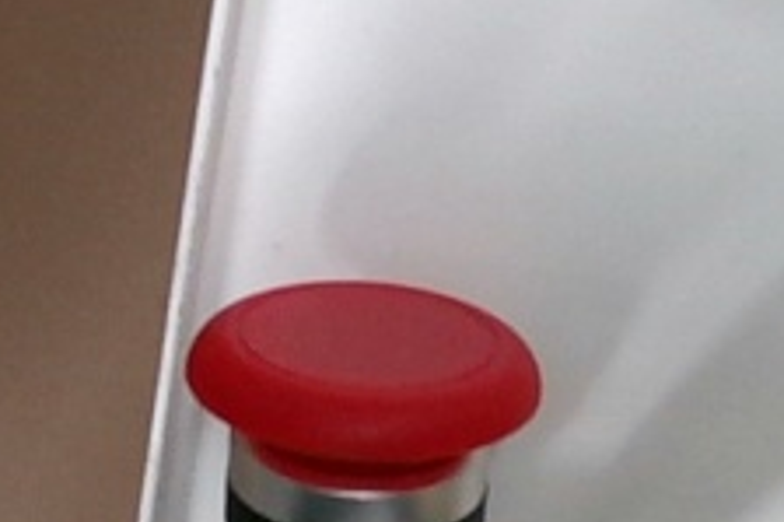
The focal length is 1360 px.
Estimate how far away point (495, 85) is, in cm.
16.2
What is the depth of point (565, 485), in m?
0.171
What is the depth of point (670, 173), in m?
0.164
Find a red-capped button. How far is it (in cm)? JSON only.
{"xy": [358, 387], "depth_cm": 13.6}
